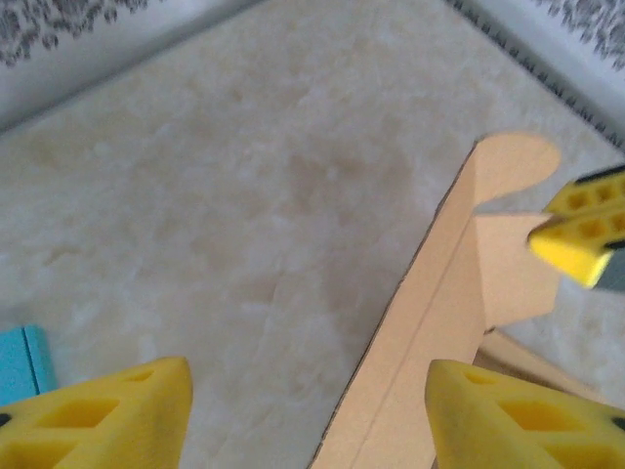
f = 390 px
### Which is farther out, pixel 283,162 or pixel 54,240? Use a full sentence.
Of pixel 283,162 and pixel 54,240, the one farther from the camera is pixel 283,162.

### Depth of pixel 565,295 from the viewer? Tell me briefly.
Pixel 565,295 is at a depth of 418 mm.

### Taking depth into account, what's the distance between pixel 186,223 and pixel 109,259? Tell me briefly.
From pixel 186,223 to pixel 109,259 it is 69 mm.

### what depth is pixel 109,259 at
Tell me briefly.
The scene depth at pixel 109,259 is 315 mm.

